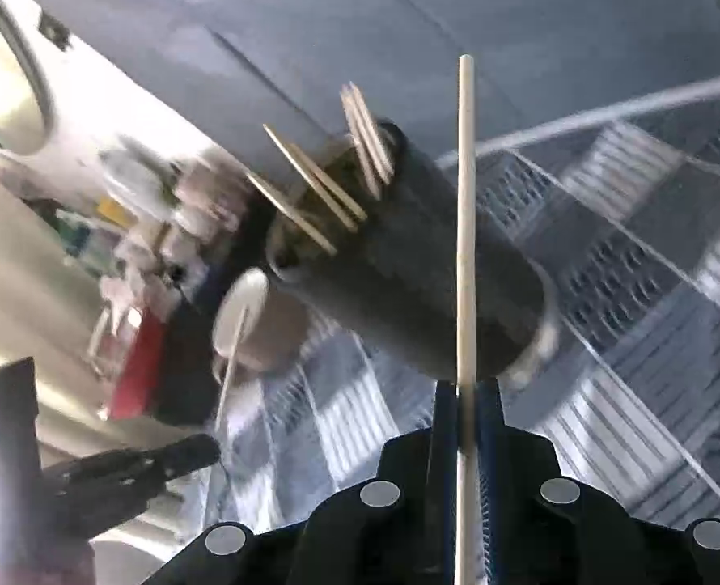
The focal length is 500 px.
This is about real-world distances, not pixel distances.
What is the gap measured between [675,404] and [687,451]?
0.028 meters

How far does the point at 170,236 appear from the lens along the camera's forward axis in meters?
0.769

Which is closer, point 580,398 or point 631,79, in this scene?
point 580,398

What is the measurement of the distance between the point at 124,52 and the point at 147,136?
0.610 feet

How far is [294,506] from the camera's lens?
0.415m

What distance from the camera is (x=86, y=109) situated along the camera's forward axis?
2.193 ft

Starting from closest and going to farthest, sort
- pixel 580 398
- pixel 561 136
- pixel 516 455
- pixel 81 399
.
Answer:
pixel 516 455, pixel 580 398, pixel 561 136, pixel 81 399

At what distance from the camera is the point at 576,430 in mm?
261

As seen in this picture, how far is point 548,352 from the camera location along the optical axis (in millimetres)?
301

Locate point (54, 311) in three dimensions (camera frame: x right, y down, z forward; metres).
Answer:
(-0.730, 0.052, 1.019)

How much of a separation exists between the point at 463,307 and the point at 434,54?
12.41 inches

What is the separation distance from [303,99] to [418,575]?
489mm

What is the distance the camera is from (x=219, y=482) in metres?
0.528

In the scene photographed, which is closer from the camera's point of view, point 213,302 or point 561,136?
point 561,136

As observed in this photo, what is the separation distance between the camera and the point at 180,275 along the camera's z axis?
0.753 metres

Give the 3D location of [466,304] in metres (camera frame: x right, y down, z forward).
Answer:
(0.028, 0.003, 0.130)

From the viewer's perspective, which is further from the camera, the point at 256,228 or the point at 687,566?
the point at 256,228

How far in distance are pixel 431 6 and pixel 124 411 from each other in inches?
23.21

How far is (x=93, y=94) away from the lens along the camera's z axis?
623mm

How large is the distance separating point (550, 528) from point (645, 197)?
29.6cm

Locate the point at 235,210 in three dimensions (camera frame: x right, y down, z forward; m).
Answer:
(-0.178, -0.112, 0.682)

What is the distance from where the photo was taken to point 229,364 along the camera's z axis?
526 millimetres

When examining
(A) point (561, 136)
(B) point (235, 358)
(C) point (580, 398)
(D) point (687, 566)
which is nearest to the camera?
(D) point (687, 566)
